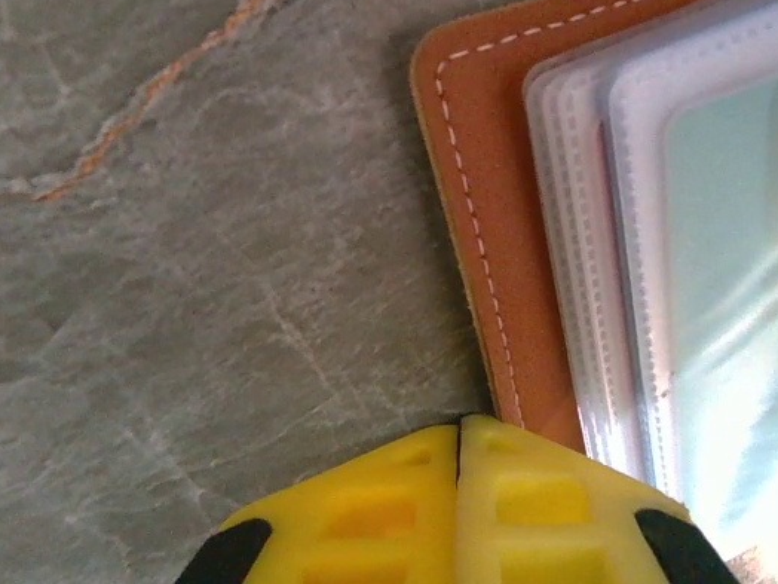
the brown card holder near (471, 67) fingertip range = 6 centimetres
